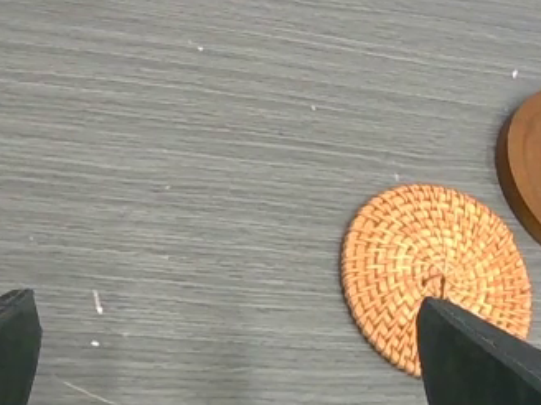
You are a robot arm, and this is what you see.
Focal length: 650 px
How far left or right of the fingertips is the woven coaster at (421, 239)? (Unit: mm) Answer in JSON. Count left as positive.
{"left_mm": -91}
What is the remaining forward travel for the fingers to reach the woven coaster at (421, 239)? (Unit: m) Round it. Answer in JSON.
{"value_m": 0.11}
